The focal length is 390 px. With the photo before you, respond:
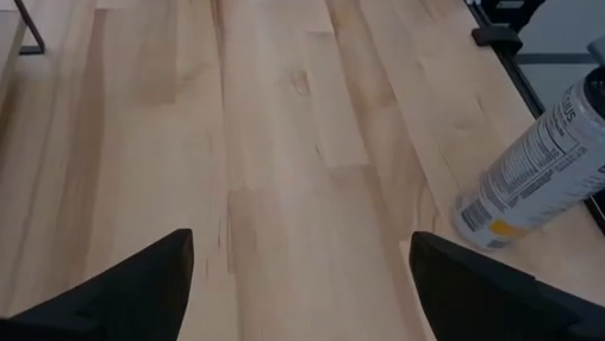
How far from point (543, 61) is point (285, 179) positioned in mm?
1951

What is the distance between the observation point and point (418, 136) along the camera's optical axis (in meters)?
0.400

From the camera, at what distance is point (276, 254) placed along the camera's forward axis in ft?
1.014

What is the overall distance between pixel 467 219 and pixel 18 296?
1.158 ft

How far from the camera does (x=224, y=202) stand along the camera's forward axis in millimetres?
327

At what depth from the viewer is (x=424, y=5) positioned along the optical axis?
1.731ft

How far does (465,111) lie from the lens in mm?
429

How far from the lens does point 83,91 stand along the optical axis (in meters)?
0.372

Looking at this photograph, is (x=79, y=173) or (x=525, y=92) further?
(x=525, y=92)

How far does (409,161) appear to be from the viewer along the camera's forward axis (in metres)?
0.381

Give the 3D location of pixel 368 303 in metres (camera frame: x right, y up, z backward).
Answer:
(0.051, -0.103, -0.298)

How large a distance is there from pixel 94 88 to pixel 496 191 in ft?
1.226

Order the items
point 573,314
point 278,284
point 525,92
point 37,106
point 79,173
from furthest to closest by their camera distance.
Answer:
point 525,92 → point 37,106 → point 79,173 → point 278,284 → point 573,314

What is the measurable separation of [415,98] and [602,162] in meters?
0.220

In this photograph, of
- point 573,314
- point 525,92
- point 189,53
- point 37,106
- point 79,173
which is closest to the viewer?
point 573,314

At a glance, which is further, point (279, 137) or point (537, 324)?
point (279, 137)

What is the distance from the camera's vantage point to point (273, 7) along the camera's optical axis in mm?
483

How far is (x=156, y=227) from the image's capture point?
306 millimetres

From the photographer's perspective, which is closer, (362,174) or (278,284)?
(278,284)

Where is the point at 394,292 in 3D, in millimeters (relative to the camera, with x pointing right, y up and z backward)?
(73, -97, -306)

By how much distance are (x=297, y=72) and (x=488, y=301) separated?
0.374 m

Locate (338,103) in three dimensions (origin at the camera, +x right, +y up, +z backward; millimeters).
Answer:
(37, 70, -410)

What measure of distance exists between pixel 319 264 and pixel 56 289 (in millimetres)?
200
